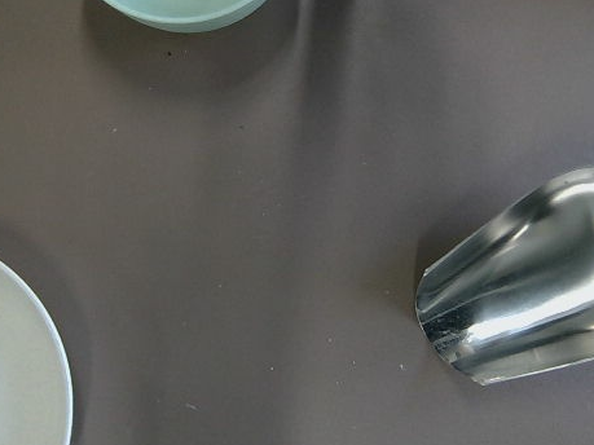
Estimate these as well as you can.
1. Estimate depth: pixel (491, 313). Measure in centimetres.
33.6 centimeters
2. Could you work out the distance between pixel (126, 317) and pixel (507, 410), in centimetres?
22.8 centimeters
3. 67 centimeters: is pixel (126, 317) farther than that from the camera? Return a boolean.
false
4. what is distance between pixel (343, 409) and pixel (4, 31)
Measure in centimetres.
31.3 centimeters
